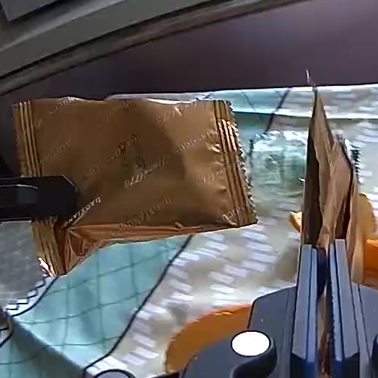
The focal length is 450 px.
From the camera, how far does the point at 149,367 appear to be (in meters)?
0.220

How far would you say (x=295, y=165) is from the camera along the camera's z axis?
0.289 m

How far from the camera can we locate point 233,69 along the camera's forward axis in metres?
0.653

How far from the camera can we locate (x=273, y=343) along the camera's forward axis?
81 millimetres

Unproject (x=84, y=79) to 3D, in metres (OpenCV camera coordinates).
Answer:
(-0.174, -0.168, 0.689)

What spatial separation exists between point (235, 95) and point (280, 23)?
25.5 cm

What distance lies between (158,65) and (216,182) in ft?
1.647

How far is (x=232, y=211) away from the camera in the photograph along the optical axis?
197 mm

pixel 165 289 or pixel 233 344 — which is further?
pixel 165 289

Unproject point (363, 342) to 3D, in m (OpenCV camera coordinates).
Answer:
(0.033, 0.031, 0.080)

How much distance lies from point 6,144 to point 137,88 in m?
0.292

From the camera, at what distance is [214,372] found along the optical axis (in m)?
0.076

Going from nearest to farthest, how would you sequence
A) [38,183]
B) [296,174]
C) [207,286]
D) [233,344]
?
[233,344] → [38,183] → [207,286] → [296,174]

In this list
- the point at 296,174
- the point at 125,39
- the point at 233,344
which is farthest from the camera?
the point at 125,39

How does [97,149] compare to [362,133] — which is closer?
[97,149]

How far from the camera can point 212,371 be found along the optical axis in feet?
0.249

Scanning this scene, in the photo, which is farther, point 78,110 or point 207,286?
point 207,286

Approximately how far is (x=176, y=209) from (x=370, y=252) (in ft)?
0.318

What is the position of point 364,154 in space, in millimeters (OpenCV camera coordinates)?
(119, -23, 284)

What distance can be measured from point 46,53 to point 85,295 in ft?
1.631

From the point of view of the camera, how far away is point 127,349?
0.783 ft

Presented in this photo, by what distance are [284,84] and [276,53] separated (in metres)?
0.052

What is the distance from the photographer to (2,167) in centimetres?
84.0
